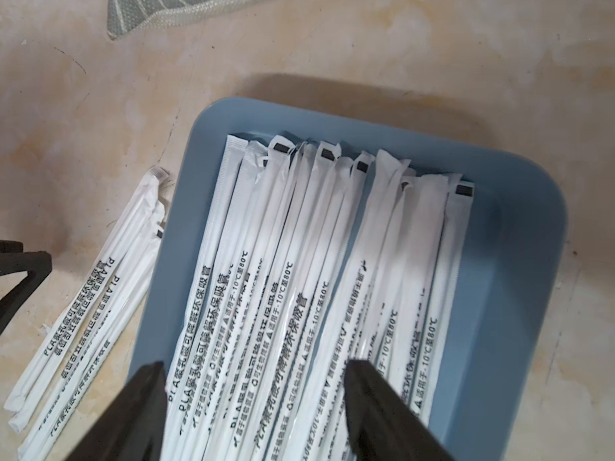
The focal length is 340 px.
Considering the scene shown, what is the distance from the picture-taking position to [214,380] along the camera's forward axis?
0.216 metres

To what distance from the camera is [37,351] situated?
252 mm

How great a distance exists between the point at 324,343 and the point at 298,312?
22 millimetres

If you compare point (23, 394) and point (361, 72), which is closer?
point (361, 72)

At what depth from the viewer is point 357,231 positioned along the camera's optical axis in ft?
0.680

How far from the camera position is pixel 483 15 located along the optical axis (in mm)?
208

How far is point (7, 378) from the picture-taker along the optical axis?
0.257m

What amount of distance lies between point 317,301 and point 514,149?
0.135 meters

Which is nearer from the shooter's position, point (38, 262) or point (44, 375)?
point (38, 262)

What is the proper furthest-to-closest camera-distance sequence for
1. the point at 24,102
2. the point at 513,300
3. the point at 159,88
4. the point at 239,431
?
the point at 24,102
the point at 159,88
the point at 239,431
the point at 513,300

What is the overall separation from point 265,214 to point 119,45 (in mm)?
188

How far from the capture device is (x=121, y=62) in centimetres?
24.5

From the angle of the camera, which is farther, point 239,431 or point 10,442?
point 10,442

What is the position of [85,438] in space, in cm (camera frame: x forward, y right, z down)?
(6.6, -4.6, 4.1)

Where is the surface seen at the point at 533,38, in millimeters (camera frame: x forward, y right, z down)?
(204, 124, -102)

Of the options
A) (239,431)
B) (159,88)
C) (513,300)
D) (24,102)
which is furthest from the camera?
(24,102)

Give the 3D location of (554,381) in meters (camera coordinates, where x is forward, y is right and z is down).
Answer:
(0.201, 0.122, 0.070)

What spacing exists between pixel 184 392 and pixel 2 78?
319 millimetres

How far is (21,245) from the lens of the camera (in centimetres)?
22.8

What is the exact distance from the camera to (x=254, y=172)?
8.57 inches

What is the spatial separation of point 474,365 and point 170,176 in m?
0.217

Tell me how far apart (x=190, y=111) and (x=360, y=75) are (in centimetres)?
12.2

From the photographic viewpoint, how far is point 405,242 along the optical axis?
0.200m
